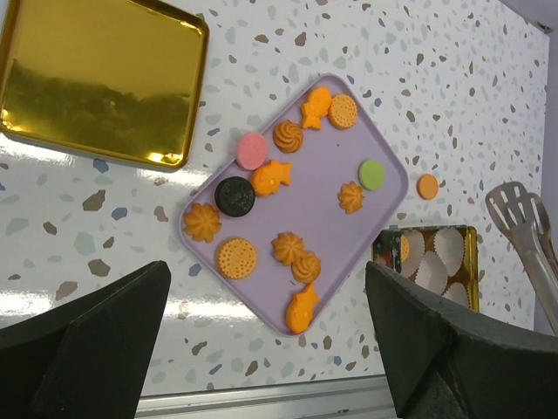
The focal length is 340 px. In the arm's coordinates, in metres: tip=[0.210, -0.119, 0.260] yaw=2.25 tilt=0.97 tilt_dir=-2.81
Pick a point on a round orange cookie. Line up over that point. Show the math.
Round orange cookie: pixel (237, 257)
Spot straight below the gripper: (171, 244)
Offset right in the picture ≈ 0.071 m
Offset up in the picture ≈ -0.015 m
Picture right, in the arm's axes = (cos(yaw), sin(yaw)) = (cos(2.25), sin(2.25)) = (-0.628, 0.778)
Picture up, in the arm's axes = (-sin(yaw), cos(yaw)) = (-0.778, -0.628)
Move = offset right × picture right + offset up × picture up = 0.071 × (-0.628, 0.778) + (-0.015) × (-0.778, -0.628) = (-0.033, 0.065) m
New position = tip + move = (0.210, -0.119) + (-0.033, 0.065) = (0.177, -0.054) m
Distance to move = √((-0.033)² + 0.065²) = 0.073 m
Lined up already (within 0.02 m)? 0.073 ≥ 0.02, so no
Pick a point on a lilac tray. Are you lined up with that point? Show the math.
Lilac tray: pixel (305, 209)
Spot straight below the gripper: (171, 244)
Offset right in the picture ≈ 0.167 m
Offset up in the picture ≈ 0.044 m
Picture right, in the arm's axes = (cos(yaw), sin(yaw)) = (cos(2.25), sin(2.25)) = (-0.628, 0.778)
Picture up, in the arm's axes = (-sin(yaw), cos(yaw)) = (-0.778, -0.628)
Move = offset right × picture right + offset up × picture up = 0.167 × (-0.628, 0.778) + 0.044 × (-0.778, -0.628) = (-0.139, 0.102) m
New position = tip + move = (0.210, -0.119) + (-0.139, 0.102) = (0.071, -0.017) m
Distance to move = √((-0.139)² + 0.102²) = 0.172 m
Lined up (within 0.02 m)? 0.172 ≥ 0.02, so no
